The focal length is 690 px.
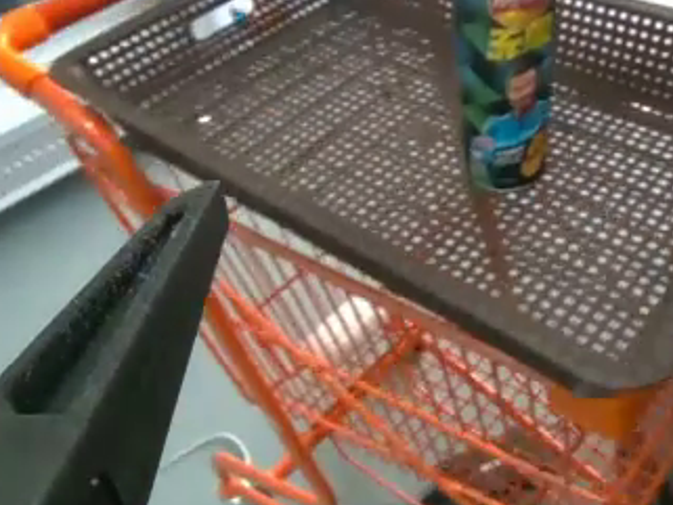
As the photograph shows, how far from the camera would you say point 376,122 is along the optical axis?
1.966 ft

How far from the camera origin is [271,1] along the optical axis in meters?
0.71

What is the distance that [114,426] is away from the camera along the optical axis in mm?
90

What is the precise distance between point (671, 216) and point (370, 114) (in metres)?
0.27

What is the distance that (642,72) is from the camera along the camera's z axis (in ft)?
1.78

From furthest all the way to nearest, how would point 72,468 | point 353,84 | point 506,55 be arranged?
point 353,84
point 506,55
point 72,468

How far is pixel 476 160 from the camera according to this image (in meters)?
0.51

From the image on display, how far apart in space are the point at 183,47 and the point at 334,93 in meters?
0.15

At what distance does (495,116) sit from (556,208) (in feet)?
0.29

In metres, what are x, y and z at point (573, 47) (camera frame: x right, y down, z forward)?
(0.207, -0.180, 0.573)

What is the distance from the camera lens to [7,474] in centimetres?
7.7

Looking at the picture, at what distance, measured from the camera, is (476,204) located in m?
0.52

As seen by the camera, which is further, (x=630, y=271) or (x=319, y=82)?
(x=319, y=82)

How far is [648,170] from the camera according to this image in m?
0.50

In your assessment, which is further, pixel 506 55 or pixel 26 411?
pixel 506 55

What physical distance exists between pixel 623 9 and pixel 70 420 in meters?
0.56

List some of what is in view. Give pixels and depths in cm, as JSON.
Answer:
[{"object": "chip can", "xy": [506, 49], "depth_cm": 42.8}]

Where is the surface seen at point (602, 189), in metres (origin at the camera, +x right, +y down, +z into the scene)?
(0.203, -0.048, 0.498)
